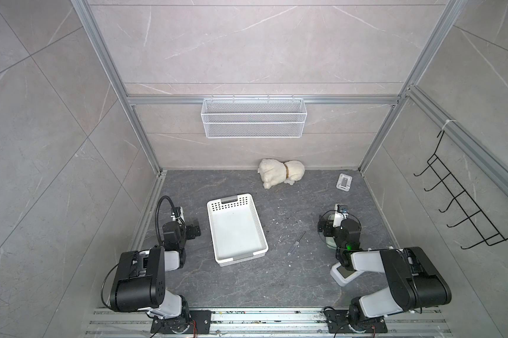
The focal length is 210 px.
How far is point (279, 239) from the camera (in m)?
0.960
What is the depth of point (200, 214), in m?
1.040
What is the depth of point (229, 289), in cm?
82.6
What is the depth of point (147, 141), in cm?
110.3
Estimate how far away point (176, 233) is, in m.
0.744
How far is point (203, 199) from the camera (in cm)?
110.1
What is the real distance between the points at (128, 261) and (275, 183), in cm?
80.3
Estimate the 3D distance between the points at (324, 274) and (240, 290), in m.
0.340
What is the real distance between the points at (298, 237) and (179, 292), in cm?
53.7
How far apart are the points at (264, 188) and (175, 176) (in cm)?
50.8
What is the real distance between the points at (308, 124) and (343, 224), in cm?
53.8
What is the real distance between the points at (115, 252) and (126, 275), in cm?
52.8
